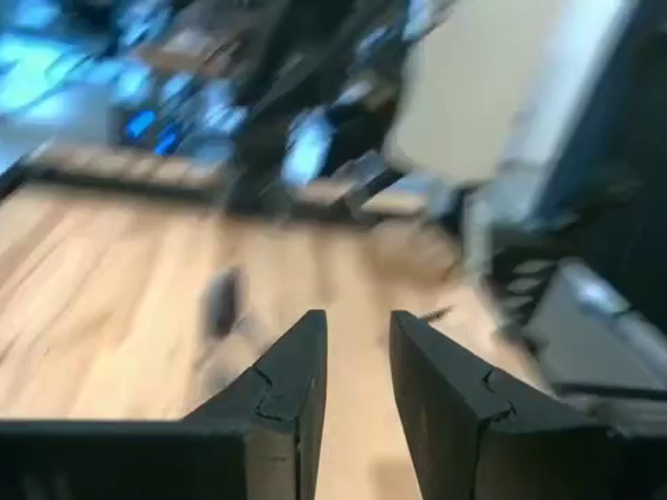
Relative to the camera, the spot at pixel x=3, y=277 sits at a depth of fifty-two centimetres.
Checking the spot at pixel x=70, y=221 against the spot at pixel x=581, y=311, the farther from the camera turns out to be the spot at pixel x=581, y=311.
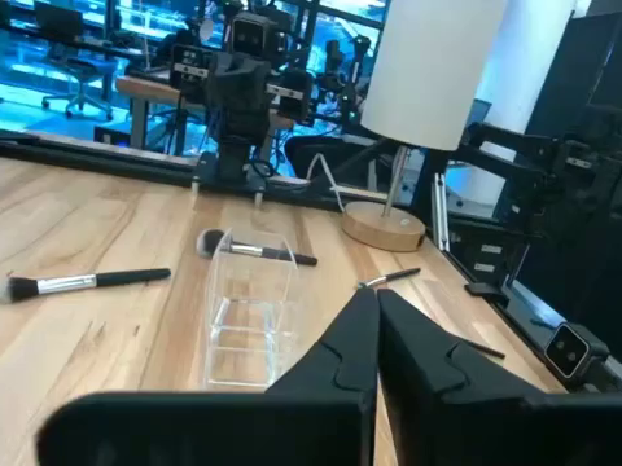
Relative to the camera, the spot at pixel x=503, y=228 sits at a depth of eighty-six centimetres.
Checking the spot at pixel x=239, y=269 against the spot at pixel x=437, y=214, the farther from the camera turns out to be the spot at pixel x=437, y=214.
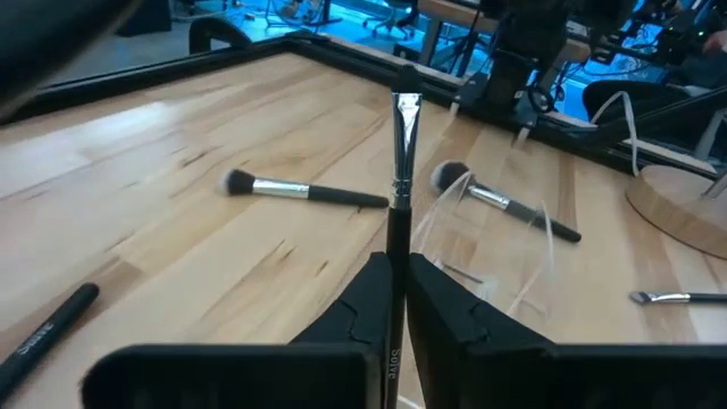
Relative to the camera, the spot at pixel x=251, y=60 sits at a depth of fifty-eight centimetres.
Checking the spot at pixel x=561, y=218 against the spot at pixel x=474, y=275, the farther from the camera turns out to be the spot at pixel x=561, y=218.
